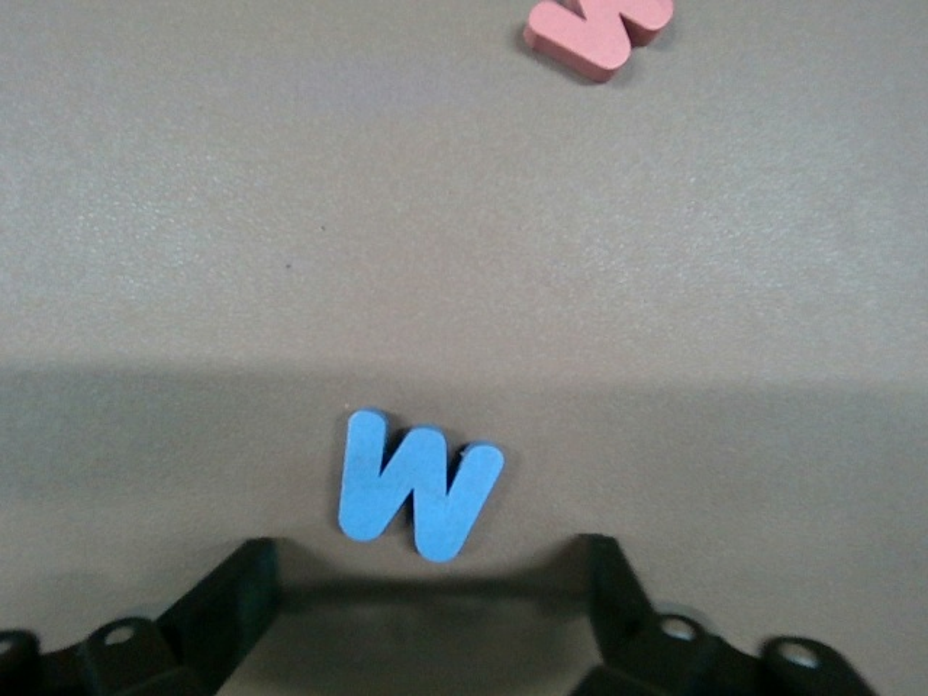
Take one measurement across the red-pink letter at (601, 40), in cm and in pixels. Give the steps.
Actual span ≈ 3.0 cm
Edge pixels: (527, 40), (650, 40)
Apparent span = 650 − 527 = 123 px
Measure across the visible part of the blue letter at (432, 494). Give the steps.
Actual span ≈ 3.4 cm
Edge pixels: (344, 469), (480, 508)
Apparent span = √((480 − 344)² + (508 − 469)²) = 141 px
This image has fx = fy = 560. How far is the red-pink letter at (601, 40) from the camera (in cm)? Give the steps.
Depth = focal length × actual span ÷ apparent span = 560 × 3.0 ÷ 123 = 13.7 cm
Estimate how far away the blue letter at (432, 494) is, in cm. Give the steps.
Depth = focal length × actual span ÷ apparent span = 560 × 3.4 ÷ 141 = 13.5 cm
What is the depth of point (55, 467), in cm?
13.7
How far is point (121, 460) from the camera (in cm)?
13.8
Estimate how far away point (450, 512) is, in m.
0.135
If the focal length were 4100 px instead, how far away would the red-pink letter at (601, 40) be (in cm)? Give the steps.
Depth = focal length × actual span ÷ apparent span = 4100 × 3.0 ÷ 123 = 100.0 cm
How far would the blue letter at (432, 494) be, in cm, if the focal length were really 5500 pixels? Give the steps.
Depth = focal length × actual span ÷ apparent span = 5500 × 3.4 ÷ 141 = 132.6 cm
